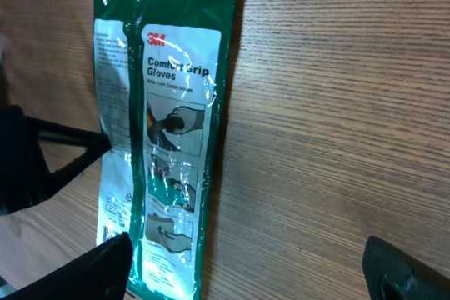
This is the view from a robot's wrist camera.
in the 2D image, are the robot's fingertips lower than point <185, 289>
No.

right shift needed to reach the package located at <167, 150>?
No.

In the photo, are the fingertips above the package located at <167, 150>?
No.

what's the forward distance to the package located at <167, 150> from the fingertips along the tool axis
The package located at <167, 150>: 4.5 inches.

